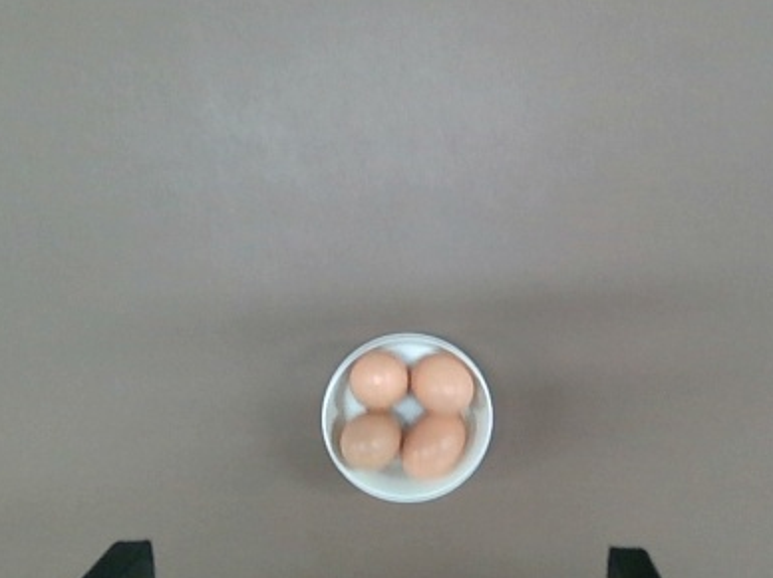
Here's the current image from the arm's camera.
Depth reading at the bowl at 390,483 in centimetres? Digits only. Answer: 55.2
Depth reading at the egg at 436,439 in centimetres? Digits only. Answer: 54.0
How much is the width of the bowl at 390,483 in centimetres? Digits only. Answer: 12.0
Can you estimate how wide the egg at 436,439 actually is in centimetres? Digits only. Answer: 4.4
